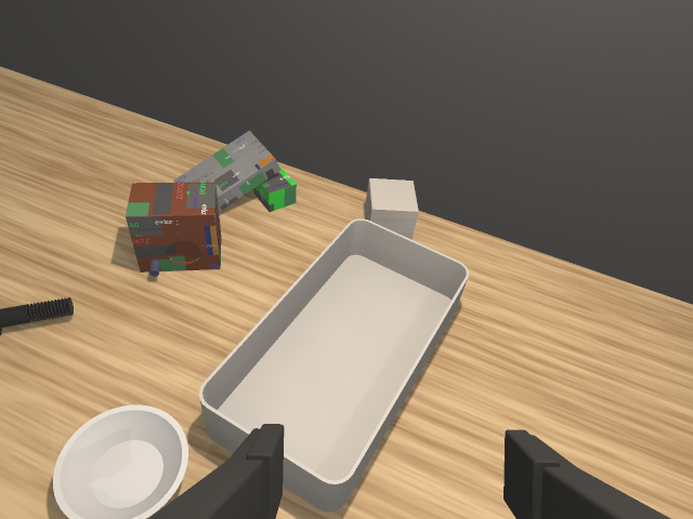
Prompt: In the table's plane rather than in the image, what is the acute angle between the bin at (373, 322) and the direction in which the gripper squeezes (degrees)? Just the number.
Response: 61

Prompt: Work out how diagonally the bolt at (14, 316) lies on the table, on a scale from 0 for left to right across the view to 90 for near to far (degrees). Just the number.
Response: 18

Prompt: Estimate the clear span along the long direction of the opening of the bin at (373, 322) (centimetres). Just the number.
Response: 22.5

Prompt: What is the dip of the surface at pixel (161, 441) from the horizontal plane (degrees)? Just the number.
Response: 46

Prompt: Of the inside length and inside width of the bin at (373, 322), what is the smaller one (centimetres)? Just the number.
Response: 11.5

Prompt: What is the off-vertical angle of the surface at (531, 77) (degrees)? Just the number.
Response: 0

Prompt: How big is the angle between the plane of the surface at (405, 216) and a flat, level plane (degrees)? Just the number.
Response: 89

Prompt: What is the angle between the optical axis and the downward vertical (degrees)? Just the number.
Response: 44

